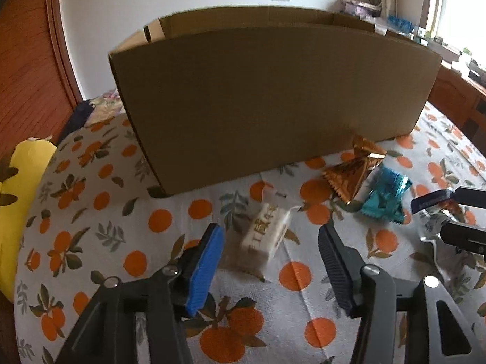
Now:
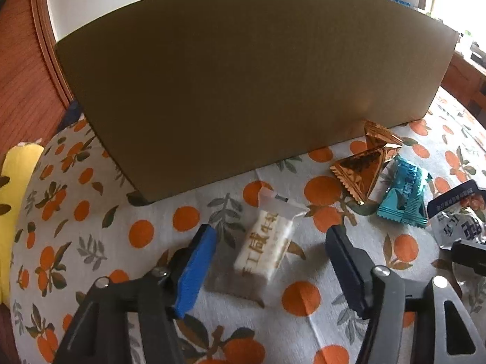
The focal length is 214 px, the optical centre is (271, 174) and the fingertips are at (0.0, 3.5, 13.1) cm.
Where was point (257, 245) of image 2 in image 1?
[260, 228]
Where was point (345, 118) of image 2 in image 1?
[336, 132]
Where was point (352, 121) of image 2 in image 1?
[343, 135]
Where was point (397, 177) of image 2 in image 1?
[380, 182]
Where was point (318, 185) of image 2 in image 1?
[312, 186]
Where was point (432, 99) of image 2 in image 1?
[417, 117]
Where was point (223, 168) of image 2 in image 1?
[233, 169]
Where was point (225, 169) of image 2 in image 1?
[236, 170]
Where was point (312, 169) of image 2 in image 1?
[307, 173]
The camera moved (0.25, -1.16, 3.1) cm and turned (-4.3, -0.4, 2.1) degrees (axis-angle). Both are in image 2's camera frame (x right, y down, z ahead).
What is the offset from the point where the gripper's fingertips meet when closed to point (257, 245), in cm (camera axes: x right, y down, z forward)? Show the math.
In image 1: (260, 228)
Lens distortion: small
Without the rotation = (260, 228) rotated by (4.3, 0.4, -2.1) degrees = (263, 212)
Disparity in y = 212 - 245 = -33 px
Pixels from centre = 212 - 174 = 38 px
Depth = (focal length × move down - pixels from centre × move ahead) / disparity = (214 × (-1.16) - 38 × 3.1) / (-33) = (-248.24 - 117.8) / (-33) = -366.04 / (-33) = 11.1 cm
Right of the camera ≈ -0.8 cm
Down from the camera ≈ 3.9 cm
From the fingertips = (right, down, depth) - fingertips = (-0.8, 3.9, 11.1) - (0.0, 3.5, 13.1) = (-0.8, 0.4, -2.0) cm
Between the fingers? yes
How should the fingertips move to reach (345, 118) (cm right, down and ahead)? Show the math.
In image 1: (336, 132)
Lens distortion: small
Without the rotation = (336, 132) rotated by (4.3, 0.4, -2.1) degrees = (337, 112)
Disparity in x = 337 - 345 = -8 px, too small to triangulate
Depth ≈ 14.8 cm
Right of the camera ≈ 5.4 cm
Down from the camera ≈ -4.2 cm
From the fingertips = (right, down, depth) - fingertips = (5.4, -4.2, 14.8) - (0.0, 3.5, 13.1) = (5.4, -7.7, 1.7) cm
Between the fingers? no
